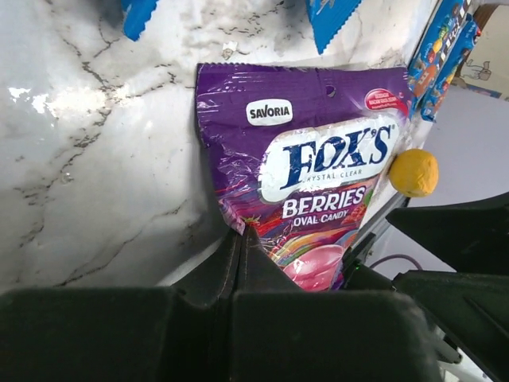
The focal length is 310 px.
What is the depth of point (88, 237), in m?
0.095
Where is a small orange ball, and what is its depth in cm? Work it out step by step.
Location: (413, 171)
Endpoints: (413, 149), (413, 196)
Size in the image = 196 - 149 = 47 px
Real size ~ 6.0 cm
Depth = focal length * real size / size in the image = 310 * 6.0 / 47 = 39.6 cm
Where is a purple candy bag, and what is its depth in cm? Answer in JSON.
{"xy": [310, 151], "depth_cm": 13.6}
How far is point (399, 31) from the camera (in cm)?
22.7
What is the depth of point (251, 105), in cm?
11.8
